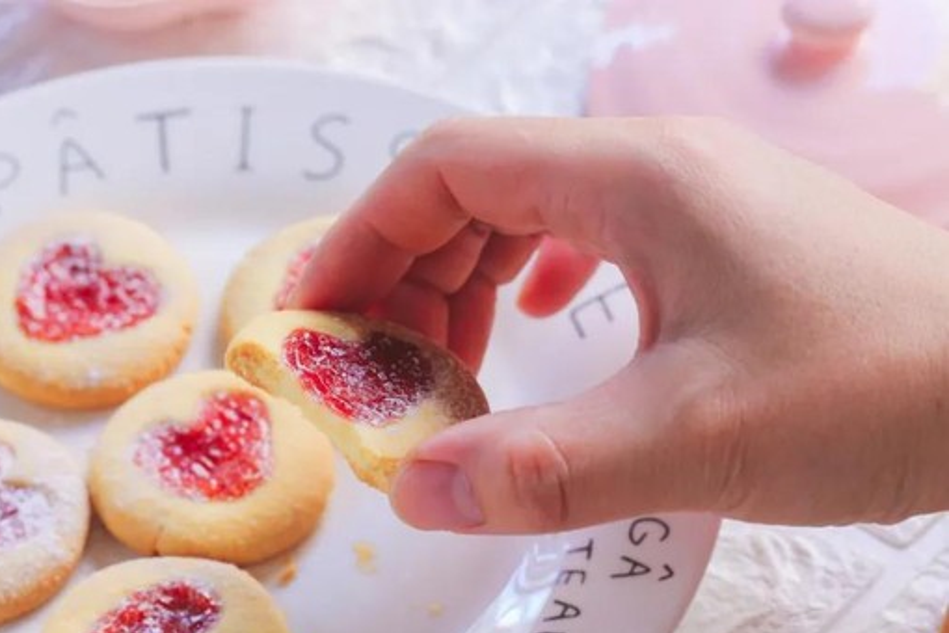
| distance camera to the round shortbread cookie seen at (358, 382) (cm) | 36.5 |
| object length the round shortbread cookie seen at (358, 382) (cm) | 4.4 |
